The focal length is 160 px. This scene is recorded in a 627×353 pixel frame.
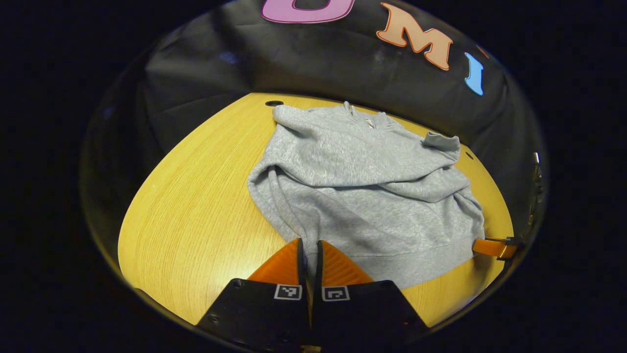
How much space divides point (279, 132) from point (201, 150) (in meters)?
0.148

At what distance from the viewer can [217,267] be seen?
0.110 meters

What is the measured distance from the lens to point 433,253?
131 millimetres

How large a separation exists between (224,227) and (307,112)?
0.275 m

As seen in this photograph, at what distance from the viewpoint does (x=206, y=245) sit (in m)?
0.124

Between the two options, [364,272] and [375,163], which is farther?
[375,163]

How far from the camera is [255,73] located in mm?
399

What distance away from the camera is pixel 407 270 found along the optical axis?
11.7cm

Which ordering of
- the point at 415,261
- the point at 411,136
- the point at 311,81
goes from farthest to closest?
the point at 311,81, the point at 411,136, the point at 415,261

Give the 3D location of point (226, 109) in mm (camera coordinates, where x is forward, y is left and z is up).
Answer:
(354, 243, 218)

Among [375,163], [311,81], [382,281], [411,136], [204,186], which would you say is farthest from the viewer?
[311,81]

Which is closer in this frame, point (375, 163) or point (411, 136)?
point (375, 163)

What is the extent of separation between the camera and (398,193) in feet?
0.638

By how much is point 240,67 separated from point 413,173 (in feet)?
1.973

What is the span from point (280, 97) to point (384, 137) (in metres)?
0.356

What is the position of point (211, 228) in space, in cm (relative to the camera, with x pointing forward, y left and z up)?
(13.8, 11.2, -6.4)

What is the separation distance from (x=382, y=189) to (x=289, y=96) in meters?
0.453

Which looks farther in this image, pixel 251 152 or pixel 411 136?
pixel 411 136

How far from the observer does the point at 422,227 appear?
0.160 metres

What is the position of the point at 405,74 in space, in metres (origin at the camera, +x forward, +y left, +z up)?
(0.355, -0.321, 0.408)

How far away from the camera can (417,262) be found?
0.408ft

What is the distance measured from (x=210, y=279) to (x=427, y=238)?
0.257 meters

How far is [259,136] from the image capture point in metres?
0.266
